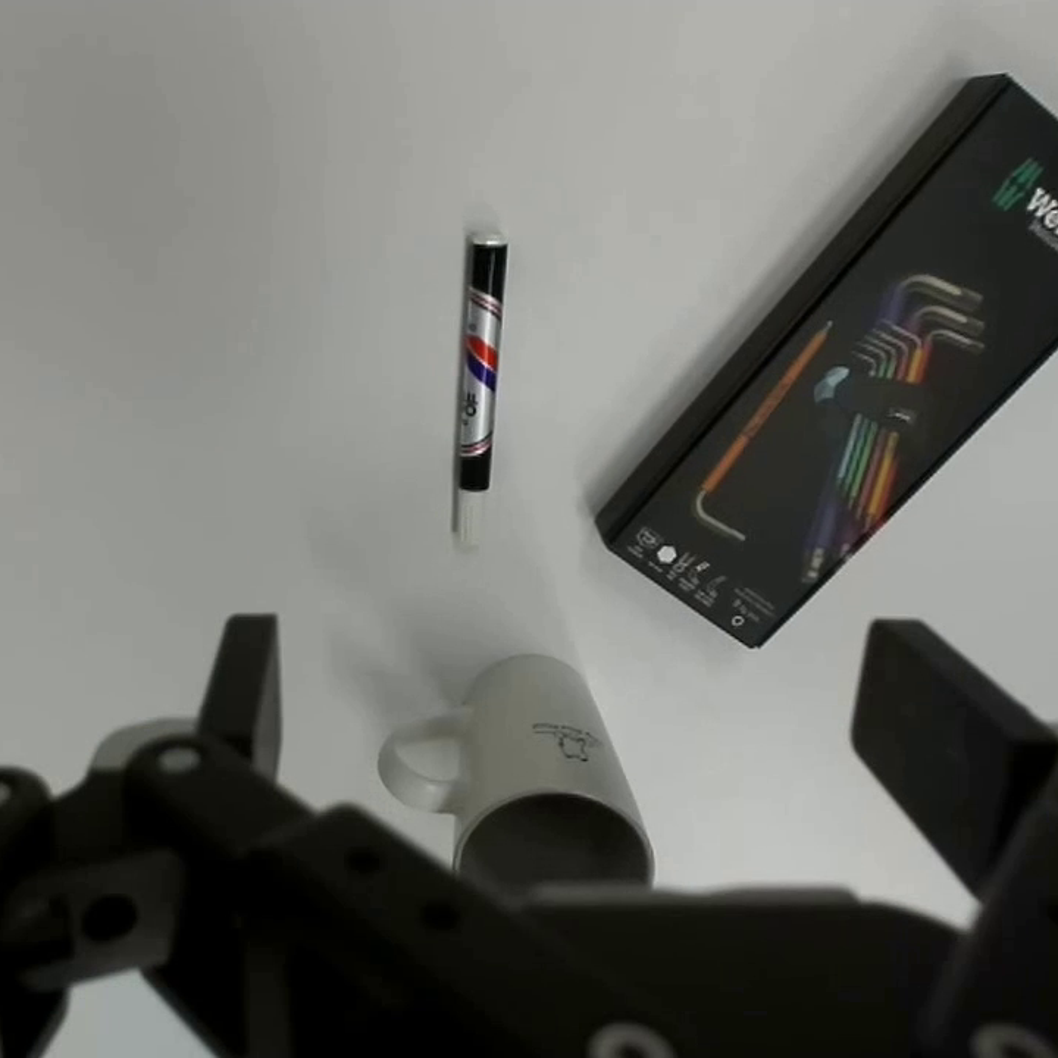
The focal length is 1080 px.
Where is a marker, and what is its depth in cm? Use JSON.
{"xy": [488, 247], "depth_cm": 46.7}
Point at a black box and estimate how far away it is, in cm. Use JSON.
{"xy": [1004, 225], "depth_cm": 43.3}
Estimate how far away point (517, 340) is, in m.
0.493
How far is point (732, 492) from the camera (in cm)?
48.1
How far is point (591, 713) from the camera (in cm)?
51.1
